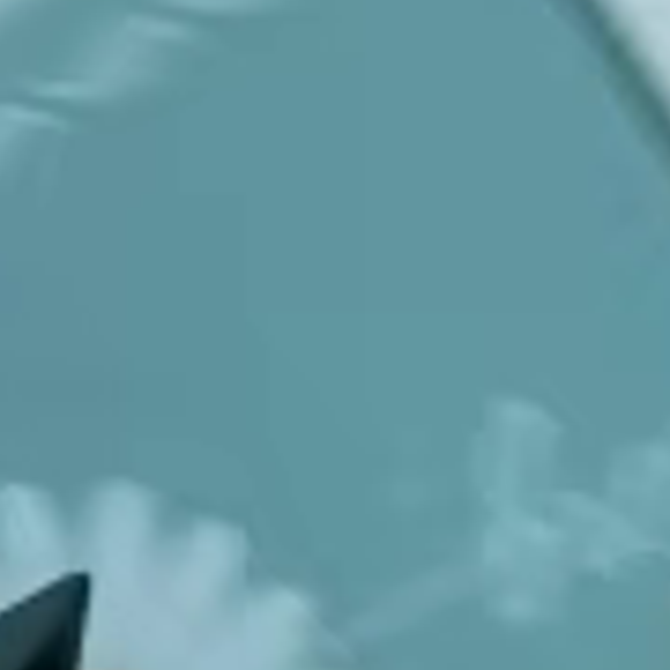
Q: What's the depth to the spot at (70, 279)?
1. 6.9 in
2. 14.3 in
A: 2
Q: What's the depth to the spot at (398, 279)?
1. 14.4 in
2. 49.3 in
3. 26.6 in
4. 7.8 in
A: 1
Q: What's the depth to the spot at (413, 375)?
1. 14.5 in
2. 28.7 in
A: 1
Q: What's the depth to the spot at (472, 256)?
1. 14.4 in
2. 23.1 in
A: 1
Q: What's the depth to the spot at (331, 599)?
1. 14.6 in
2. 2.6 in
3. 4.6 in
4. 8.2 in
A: 1
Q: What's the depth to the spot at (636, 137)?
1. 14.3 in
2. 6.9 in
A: 1
